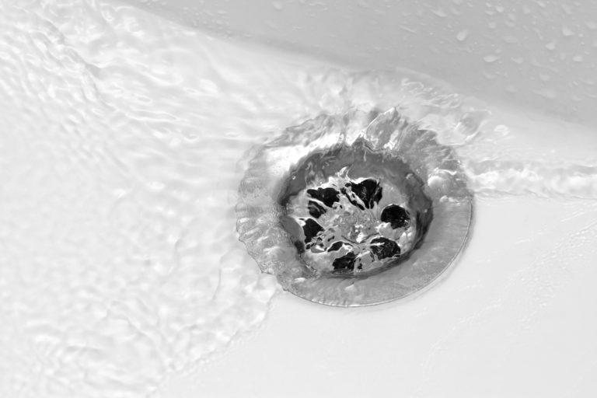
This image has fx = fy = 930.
Q1. How far into the scene is the drain cover, counting from the camera?
a) 14 centimeters
b) 28 centimeters
c) 19 centimeters
A1. b

Q2. What's the distance to the point at column 413, row 60 from the camera position?
a) 27 centimeters
b) 42 centimeters
A2. a

Q3. Give me the range from the camera to the point at column 110, row 194.
a) 57 centimeters
b) 28 centimeters
A3. b

Q4. Range to the point at column 304, row 231?
a) 8 centimeters
b) 4 centimeters
c) 28 centimeters
d) 15 centimeters
A4. c

Q5. What's the 3D distance the point at column 413, row 60 to the drain cover at column 355, row 209?
a) 5 centimeters
b) 11 centimeters
c) 7 centimeters
d) 3 centimeters
A5. a

Q6. What is the Euclidean distance between the point at column 110, row 194 and the point at column 304, row 231?
a) 6 centimeters
b) 9 centimeters
c) 4 centimeters
d) 2 centimeters
A6. a

